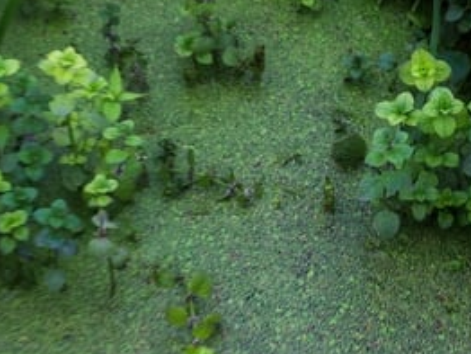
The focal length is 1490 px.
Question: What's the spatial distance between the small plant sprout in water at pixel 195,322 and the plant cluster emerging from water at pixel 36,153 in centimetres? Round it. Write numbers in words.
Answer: nineteen centimetres

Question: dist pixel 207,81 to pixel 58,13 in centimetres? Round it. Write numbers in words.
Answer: sixteen centimetres

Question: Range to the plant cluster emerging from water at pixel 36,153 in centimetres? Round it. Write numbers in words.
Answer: one hundred twenty-four centimetres

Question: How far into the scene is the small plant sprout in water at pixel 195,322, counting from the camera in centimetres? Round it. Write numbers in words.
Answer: one hundred twenty-one centimetres

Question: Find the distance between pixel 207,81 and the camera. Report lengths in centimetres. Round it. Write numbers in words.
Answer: one hundred forty-one centimetres

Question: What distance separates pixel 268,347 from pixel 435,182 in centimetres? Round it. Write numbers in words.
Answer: twenty centimetres

